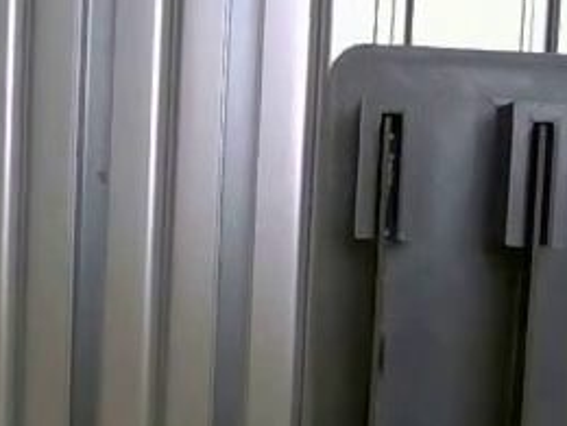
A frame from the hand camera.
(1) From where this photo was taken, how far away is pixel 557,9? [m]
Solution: 0.231 metres
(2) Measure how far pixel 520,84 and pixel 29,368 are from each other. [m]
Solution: 0.156 metres
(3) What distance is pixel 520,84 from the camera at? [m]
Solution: 0.224 metres
